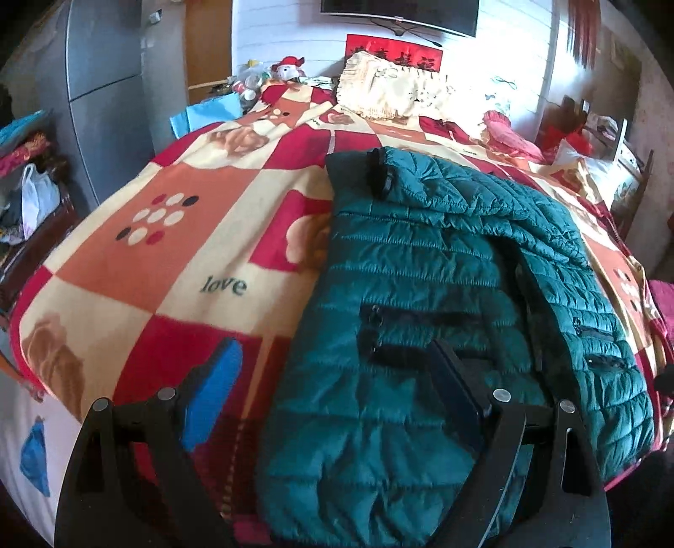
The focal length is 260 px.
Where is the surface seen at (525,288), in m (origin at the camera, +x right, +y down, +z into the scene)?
(0.218, 0.014, 0.235)

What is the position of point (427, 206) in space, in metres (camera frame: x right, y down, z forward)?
(0.109, -0.080, 0.280)

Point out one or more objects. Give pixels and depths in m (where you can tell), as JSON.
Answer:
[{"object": "grey cabinet", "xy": [105, 84]}, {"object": "cream pillow", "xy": [387, 92], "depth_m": 0.914}, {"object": "dark teal quilted puffer jacket", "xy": [442, 295], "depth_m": 0.228}]

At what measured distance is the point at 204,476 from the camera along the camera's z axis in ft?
0.417

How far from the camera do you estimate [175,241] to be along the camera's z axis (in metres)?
0.302

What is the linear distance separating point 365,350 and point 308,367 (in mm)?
44

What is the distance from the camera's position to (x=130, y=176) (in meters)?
1.094

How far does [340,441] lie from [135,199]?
525 millimetres

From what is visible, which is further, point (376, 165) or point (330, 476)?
point (376, 165)

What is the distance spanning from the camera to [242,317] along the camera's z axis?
227 millimetres

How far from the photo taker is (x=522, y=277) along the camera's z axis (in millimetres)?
246

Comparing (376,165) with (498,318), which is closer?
(498,318)

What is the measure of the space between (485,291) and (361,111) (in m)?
1.006

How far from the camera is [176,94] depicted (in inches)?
45.39

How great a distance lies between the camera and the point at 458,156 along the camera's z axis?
607mm

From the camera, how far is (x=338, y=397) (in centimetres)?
15.5

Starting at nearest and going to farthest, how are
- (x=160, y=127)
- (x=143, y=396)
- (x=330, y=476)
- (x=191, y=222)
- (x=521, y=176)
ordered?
(x=330, y=476) < (x=143, y=396) < (x=191, y=222) < (x=521, y=176) < (x=160, y=127)

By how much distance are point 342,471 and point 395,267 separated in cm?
18.5
